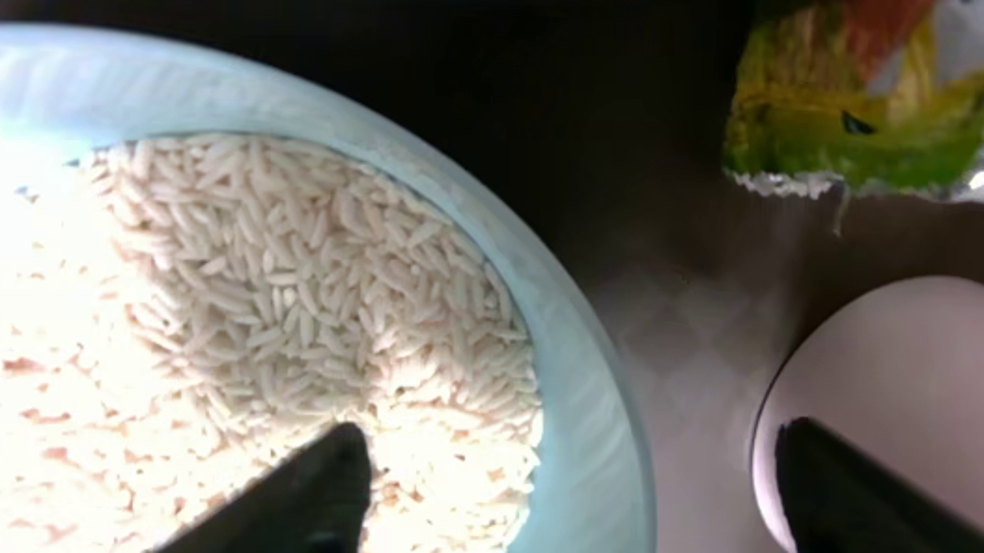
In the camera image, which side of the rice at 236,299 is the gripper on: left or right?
right
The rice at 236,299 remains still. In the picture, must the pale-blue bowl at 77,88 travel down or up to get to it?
down
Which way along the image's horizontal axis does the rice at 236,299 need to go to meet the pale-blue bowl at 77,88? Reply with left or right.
left
